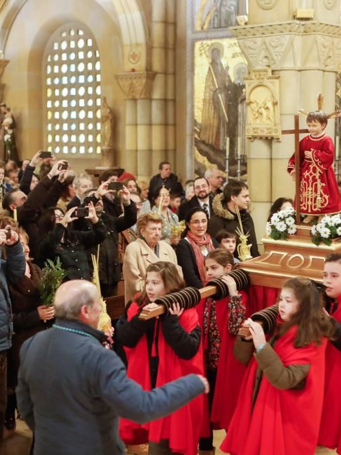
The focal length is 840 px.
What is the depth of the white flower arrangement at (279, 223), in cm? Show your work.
Opposite edges: (282, 209), (282, 239)
Real span: about 21.9 cm
Span in pixels = 239 - 209 = 30 px
Depth = focal length * real span / span in pixels = 840 * 21.9 / 30 = 613.2 cm
